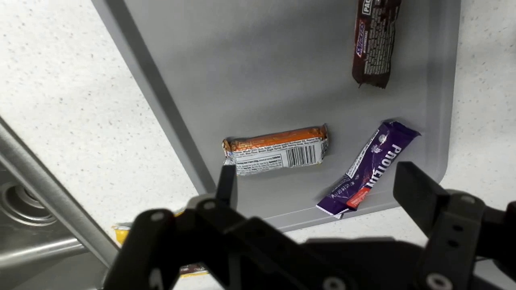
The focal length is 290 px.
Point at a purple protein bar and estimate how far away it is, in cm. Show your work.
Position in the image: (369, 169)
Edges: (328, 213), (404, 125)
Span in pixels = sqrt((404 - 328)^2 + (213 - 125)^2) = 116 px
Real span: about 14.2 cm
Depth = focal length * real span / span in pixels = 290 * 14.2 / 116 = 35.5 cm
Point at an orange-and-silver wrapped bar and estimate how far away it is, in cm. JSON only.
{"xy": [278, 150], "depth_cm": 32.5}
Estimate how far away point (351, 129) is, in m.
0.344
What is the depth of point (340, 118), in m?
0.335
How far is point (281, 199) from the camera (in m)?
0.400
